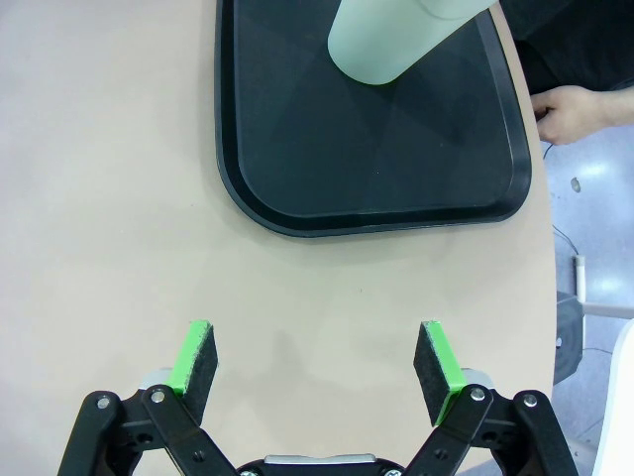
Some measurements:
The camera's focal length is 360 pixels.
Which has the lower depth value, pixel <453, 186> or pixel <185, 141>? pixel <185, 141>
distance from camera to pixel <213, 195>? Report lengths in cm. 23.9
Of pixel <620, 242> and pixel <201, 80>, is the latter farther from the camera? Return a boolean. false
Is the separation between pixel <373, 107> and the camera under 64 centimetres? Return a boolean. true
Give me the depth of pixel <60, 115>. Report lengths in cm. 21.2
